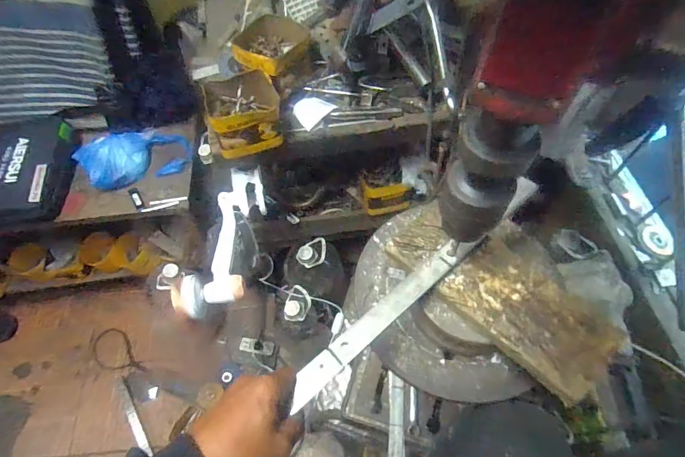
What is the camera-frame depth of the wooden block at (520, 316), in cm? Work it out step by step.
Edges: (408, 210), (605, 374)
Physical size across the line of sight: about 26.7 cm
Apparent size = sqrt((605 - 408)^2 + (374 - 210)^2) = 256 px
Focal length: about 410 px
Depth = focal length * physical size / apparent size = 410 * 26.7 / 256 = 42.8 cm
